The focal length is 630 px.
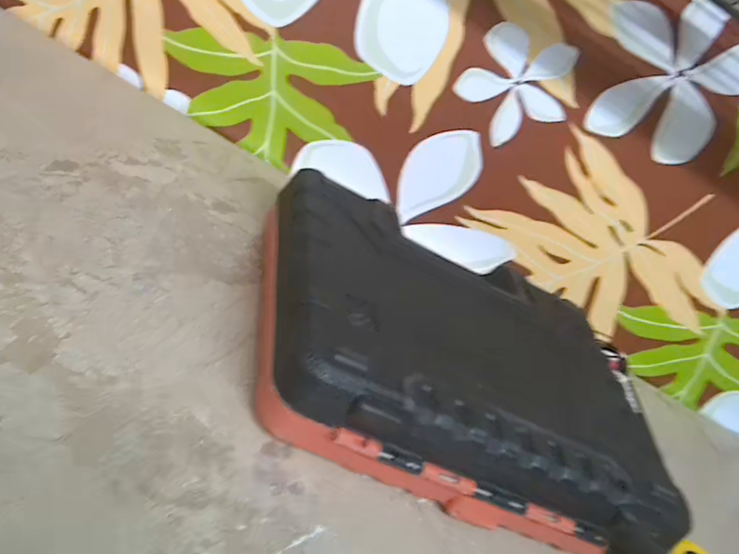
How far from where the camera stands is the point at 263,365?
334 millimetres

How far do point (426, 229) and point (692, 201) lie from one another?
23.7 cm

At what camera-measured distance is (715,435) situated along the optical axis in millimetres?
670

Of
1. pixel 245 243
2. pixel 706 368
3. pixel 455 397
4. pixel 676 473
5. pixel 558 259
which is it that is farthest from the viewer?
pixel 706 368

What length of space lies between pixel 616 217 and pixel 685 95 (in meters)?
0.12

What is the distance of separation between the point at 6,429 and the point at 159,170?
0.23 m

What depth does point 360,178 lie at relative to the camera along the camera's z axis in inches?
23.19

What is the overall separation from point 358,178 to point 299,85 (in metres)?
0.10

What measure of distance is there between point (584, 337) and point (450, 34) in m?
0.25

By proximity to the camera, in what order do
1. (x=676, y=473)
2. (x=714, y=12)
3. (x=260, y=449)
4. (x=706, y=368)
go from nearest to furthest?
(x=260, y=449), (x=714, y=12), (x=676, y=473), (x=706, y=368)

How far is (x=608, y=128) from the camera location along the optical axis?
567 millimetres

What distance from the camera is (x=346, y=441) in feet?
1.04

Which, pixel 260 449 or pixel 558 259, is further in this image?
pixel 558 259

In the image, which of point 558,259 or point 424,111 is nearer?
point 424,111

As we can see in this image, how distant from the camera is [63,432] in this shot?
0.26 meters

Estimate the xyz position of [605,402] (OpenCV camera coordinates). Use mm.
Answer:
(149, 74, 441)

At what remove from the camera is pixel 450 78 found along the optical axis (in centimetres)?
54.0

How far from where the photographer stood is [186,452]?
292 millimetres

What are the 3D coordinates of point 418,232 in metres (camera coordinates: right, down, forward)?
(0.044, -0.043, 0.621)

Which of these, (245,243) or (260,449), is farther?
(245,243)

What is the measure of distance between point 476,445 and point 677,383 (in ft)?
1.53

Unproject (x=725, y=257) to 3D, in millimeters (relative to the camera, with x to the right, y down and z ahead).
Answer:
(328, -22, 637)

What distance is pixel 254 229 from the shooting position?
0.45m
